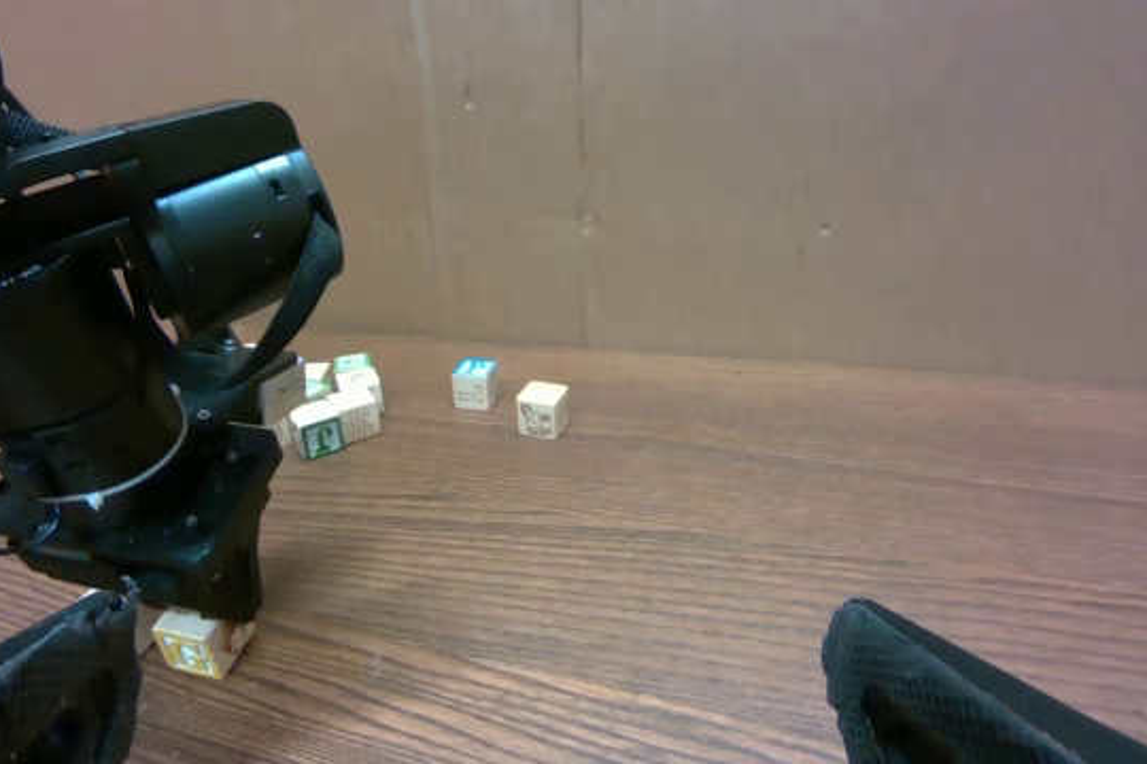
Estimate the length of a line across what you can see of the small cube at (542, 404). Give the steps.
Physical size ≈ 4.0 cm
Edges: (542, 383), (542, 438)
Apparent size = 438 - 383 = 55 px
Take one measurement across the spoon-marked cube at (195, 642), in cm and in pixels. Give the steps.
Physical size ≈ 3.9 cm
Edges: (154, 635), (240, 651)
Apparent size = √((240 - 154)² + (651 - 635)²) = 87 px
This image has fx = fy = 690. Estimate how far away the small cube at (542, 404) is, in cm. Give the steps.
Depth = focal length · physical size / apparent size = 690 · 4.0 / 55 = 50.2 cm
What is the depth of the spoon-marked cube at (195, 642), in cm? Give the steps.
Depth = focal length · physical size / apparent size = 690 · 3.9 / 87 = 30.9 cm
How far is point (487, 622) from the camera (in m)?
0.35
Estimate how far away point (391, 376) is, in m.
0.62
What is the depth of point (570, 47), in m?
0.55
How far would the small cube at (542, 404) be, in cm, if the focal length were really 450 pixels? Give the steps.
Depth = focal length · physical size / apparent size = 450 · 4.0 / 55 = 32.7 cm
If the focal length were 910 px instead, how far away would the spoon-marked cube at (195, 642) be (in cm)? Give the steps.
Depth = focal length · physical size / apparent size = 910 · 3.9 / 87 = 40.8 cm
